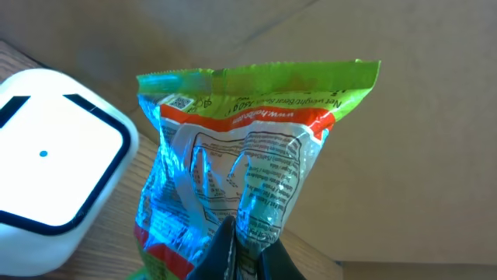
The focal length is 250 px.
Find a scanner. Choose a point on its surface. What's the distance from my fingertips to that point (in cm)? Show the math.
Where the fingertips would meet: pixel (245, 231), depth ~ 9.5 cm
Scanner: pixel (54, 156), depth ~ 15.9 cm
Ahead = object depth - fingertip depth = 15.9 - 9.5 = 6.4 cm
Right of the fingertips ~ -12.2 cm
Down from the fingertips ~ -2.3 cm
Total distance = sqrt(ahead**2 + right**2 + down**2) = sqrt(6.4**2 + (-12.2)**2 + (-2.3)**2) = 14.0 cm
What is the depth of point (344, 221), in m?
0.46
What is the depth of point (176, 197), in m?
0.12
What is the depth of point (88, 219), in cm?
17.3
